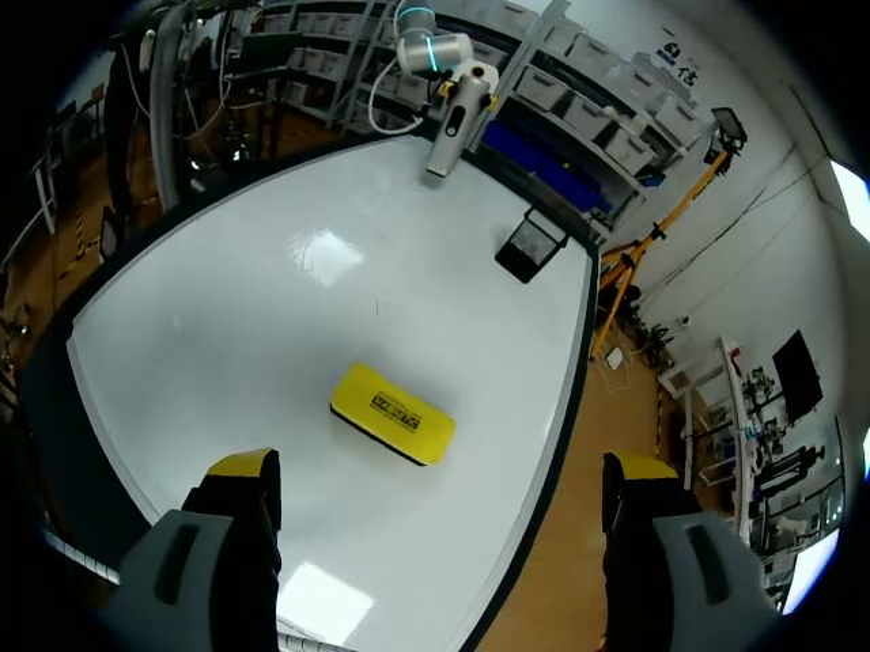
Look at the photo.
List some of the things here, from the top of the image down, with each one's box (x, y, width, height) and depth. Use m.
grey storage bin: [396, 75, 31, 31]; 1.541 m
grey storage bin: [564, 92, 46, 48]; 1.181 m
blue storage bin: [481, 121, 67, 52]; 1.522 m
grey storage bin: [605, 126, 49, 49]; 1.162 m
white workbench: [67, 137, 526, 515]; 0.237 m
yellow tripod stand: [590, 149, 140, 211]; 1.508 m
blue storage bin: [537, 160, 76, 52]; 1.538 m
yellow whiteboard eraser: [330, 363, 125, 103]; 0.235 m

